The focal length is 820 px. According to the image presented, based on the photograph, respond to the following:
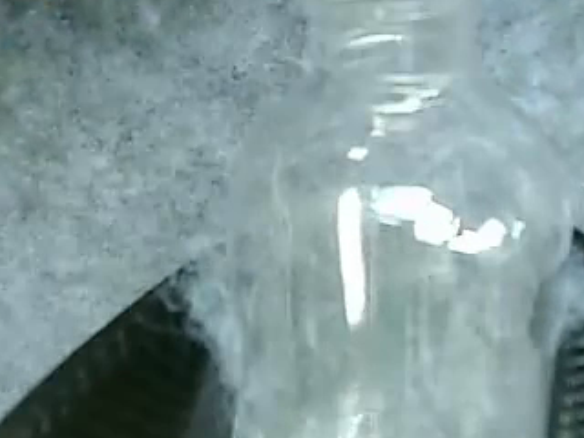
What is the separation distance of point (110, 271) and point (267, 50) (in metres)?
0.05

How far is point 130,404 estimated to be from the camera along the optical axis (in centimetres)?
9.9

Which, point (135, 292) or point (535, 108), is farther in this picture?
point (135, 292)

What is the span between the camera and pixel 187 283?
121 millimetres

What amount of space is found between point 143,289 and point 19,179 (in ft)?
0.10

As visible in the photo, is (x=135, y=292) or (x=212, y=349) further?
(x=135, y=292)

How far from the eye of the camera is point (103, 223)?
144mm

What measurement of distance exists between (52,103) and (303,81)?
41mm

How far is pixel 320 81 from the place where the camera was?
4.89 inches

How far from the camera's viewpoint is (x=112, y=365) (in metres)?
0.10

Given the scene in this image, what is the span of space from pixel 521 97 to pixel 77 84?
0.232ft

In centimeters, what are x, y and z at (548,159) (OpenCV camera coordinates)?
(4.2, -1.0, 13.3)

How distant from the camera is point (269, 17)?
0.12 m

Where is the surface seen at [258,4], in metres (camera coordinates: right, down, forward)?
(-0.005, -0.033, 0.124)

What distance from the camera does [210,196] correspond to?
0.14 metres

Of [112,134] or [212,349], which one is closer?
[212,349]

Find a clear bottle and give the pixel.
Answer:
(389, 212)

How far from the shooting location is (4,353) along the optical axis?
0.518 feet
